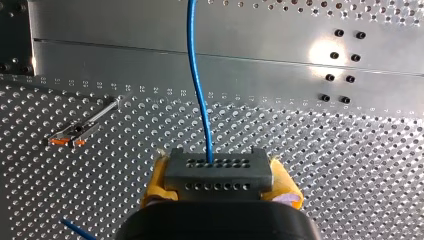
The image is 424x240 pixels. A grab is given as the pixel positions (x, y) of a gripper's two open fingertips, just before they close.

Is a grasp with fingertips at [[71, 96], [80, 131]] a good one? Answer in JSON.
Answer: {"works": false, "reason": "finger_hits_object"}

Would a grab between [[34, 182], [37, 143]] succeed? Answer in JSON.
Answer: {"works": false, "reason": "misses"}

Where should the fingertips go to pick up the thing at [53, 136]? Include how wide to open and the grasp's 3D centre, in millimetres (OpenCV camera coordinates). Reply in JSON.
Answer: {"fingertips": [[41, 129], [108, 135]], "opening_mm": 69, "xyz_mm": [-144, 4, 315]}

